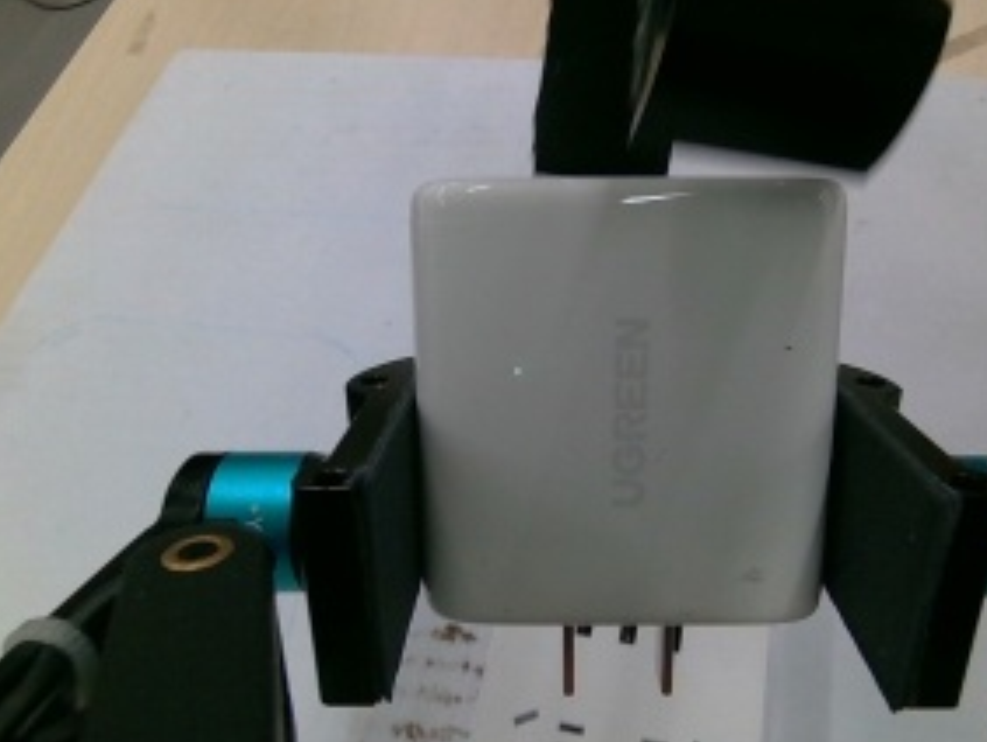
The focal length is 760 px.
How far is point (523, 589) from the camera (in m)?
0.094
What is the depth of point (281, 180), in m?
0.394
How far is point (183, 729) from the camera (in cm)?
5.0
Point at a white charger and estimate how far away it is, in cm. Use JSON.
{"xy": [631, 295], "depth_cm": 8.5}
